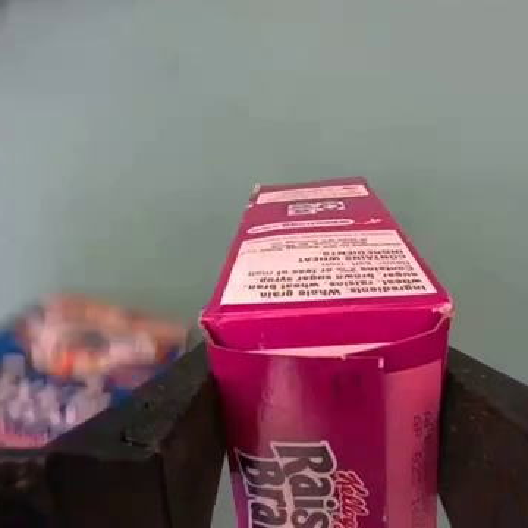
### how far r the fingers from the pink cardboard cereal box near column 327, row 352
3.4 centimetres

